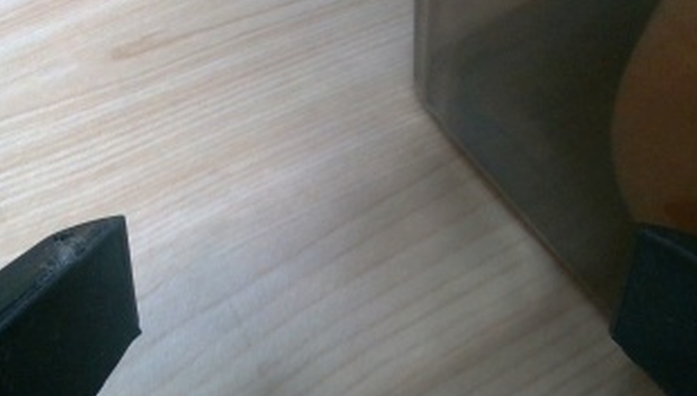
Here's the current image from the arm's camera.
Input: Compute the depth difference, the surface at (581, 160) minus the surface at (39, 354).
(a) 1 inch
(b) 3 inches
(c) 2 inches
(d) 5 inches
Output: (c) 2 inches
Input: What's the straight distance from the surface at (448, 167) over to the surface at (39, 354)?
(a) 8 inches
(b) 5 inches
Output: (b) 5 inches
Input: How far is the surface at (439, 174) from where the picture was taken?
(a) 8 inches
(b) 12 inches
(c) 6 inches
Output: (c) 6 inches
Input: Could you check which is nearer to the camera, the surface at (324, 43) or the surface at (520, 113)?
(a) the surface at (520, 113)
(b) the surface at (324, 43)
Output: (a) the surface at (520, 113)
Input: Camera distance of the surface at (520, 293)?
(a) 5 inches
(b) 9 inches
(c) 15 inches
(d) 26 inches
Output: (a) 5 inches
